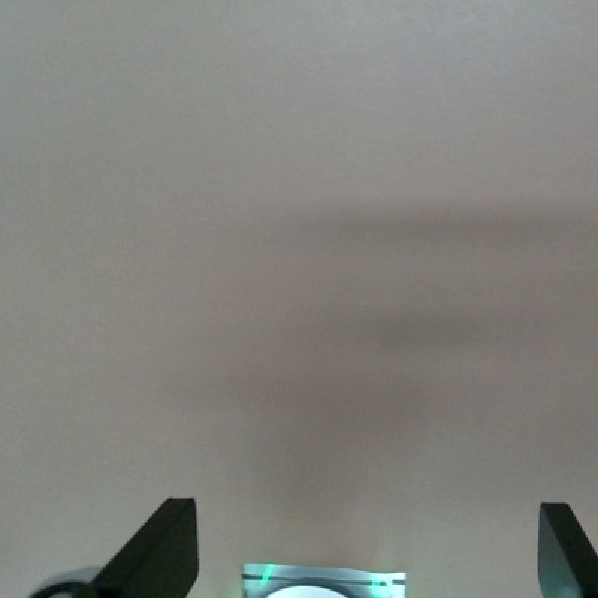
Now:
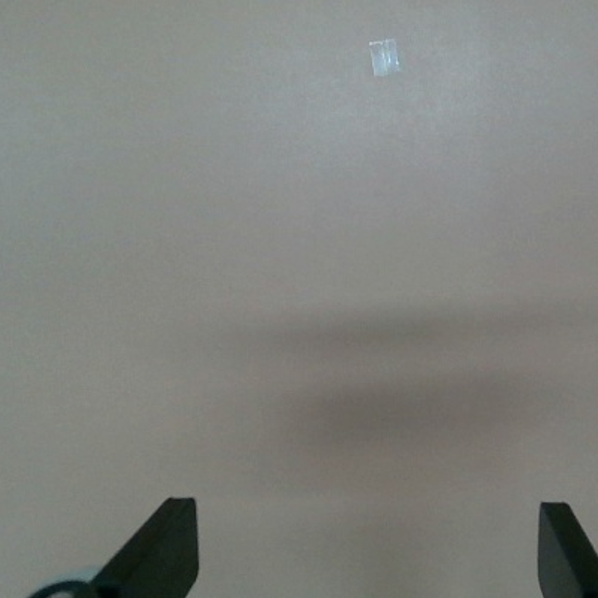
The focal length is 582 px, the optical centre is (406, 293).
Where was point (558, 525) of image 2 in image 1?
on the gripper
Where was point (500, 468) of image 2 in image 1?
[409, 404]
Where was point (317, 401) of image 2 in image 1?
[227, 327]
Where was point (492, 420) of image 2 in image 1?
[403, 357]
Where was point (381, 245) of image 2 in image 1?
[290, 172]
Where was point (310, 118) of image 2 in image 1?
[211, 27]
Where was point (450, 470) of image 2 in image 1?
[360, 402]
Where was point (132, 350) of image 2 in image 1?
[41, 265]
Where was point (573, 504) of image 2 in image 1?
[481, 443]
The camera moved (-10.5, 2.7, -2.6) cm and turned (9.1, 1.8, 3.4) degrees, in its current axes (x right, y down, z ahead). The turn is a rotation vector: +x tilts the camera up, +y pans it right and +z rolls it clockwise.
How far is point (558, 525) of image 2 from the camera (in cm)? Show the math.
In image 1: it moves with the camera, so can't triangulate
Estimated depth ≈ 13.3 cm
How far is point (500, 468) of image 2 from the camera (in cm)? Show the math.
In image 1: (409, 404)
Lens distortion: small
Corrected for the turn = (409, 404) rotated by (-9.1, -1.8, -3.4) degrees = (400, 504)
Disparity in x = 400 - 500 = -100 px
Pixels from centre = 400 - 406 = -6 px
Depth = (focal length · move right - pixels from centre · move ahead) / disparity = (582 · (-10.5) - (-6) · (-2.6)) / (-100) = (-6111 - 15.6) / (-100) = -6126.6 / (-100) = 61.3 cm
